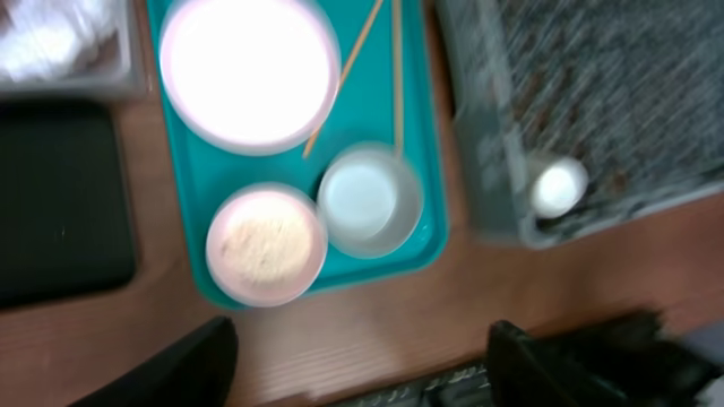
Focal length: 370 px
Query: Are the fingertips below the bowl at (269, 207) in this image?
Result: yes
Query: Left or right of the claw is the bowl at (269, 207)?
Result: left
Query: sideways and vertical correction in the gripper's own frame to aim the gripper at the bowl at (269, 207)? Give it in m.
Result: left: 0.103 metres and down: 0.109 metres
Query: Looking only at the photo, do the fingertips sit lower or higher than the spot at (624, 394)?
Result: higher
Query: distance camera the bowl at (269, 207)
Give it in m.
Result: 0.404 metres
